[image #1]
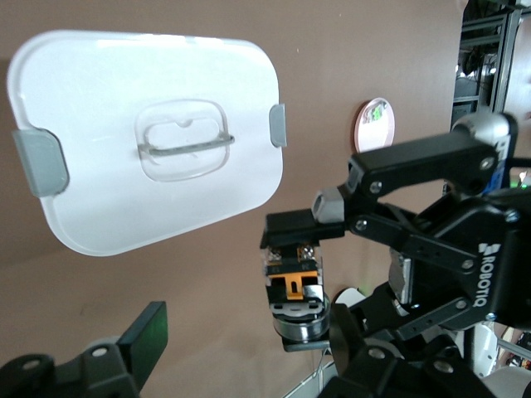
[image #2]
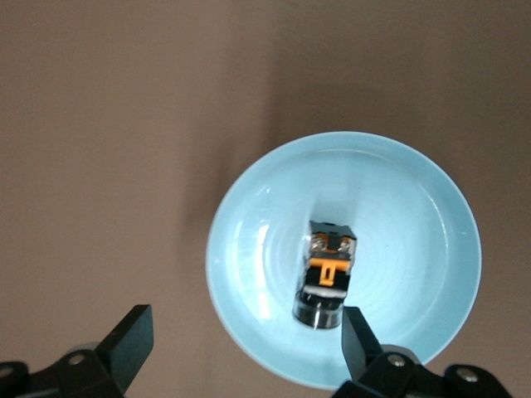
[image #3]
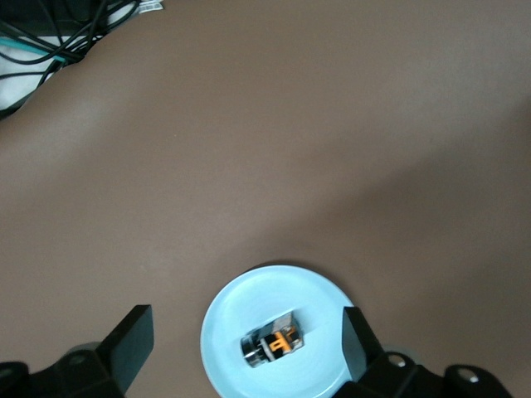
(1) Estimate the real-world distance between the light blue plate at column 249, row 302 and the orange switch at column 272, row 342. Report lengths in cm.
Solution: 5.2 centimetres.
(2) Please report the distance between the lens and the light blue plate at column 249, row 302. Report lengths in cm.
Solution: 37.5 centimetres.
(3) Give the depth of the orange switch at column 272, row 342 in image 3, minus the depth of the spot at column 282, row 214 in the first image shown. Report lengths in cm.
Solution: 18.6 centimetres.
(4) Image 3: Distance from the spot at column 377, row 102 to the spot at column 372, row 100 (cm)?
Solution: 0.6 centimetres.
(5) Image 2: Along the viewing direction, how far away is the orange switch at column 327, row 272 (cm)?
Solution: 20.5 centimetres.
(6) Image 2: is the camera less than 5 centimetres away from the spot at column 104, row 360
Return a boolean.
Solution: False
